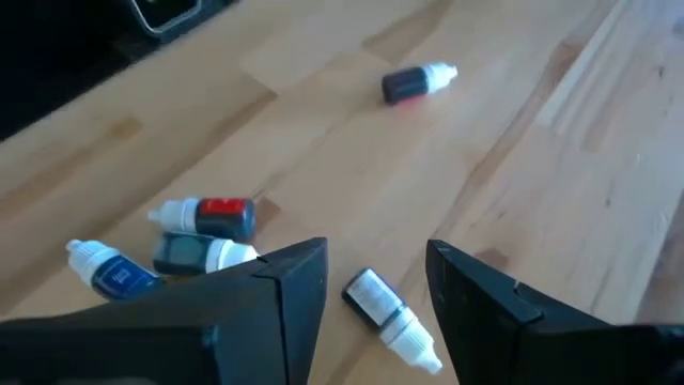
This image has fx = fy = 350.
What distance is the red-labelled vial at pixel x=210, y=215 from the camera at, in mm? Reply in plain English.
Estimated at 158 millimeters.
Looking from the camera, how much further away is the dark vial at pixel x=416, y=82 than the white-capped vial at pixel x=389, y=311, in mm? Reply in plain English.
Looks like 69 millimeters.
What is the depth value of the spot at pixel x=197, y=267, in mm? Reply in plain English.
The spot at pixel x=197, y=267 sits about 149 millimeters away.
what is distance of the spot at pixel x=442, y=306 to the camera
Report lengths in mm. Reply in plain English.
The depth is 91 millimeters.
At what distance from the camera does the spot at pixel x=381, y=370 appear, in mm? Reply in plain English.
It's about 145 millimeters away.
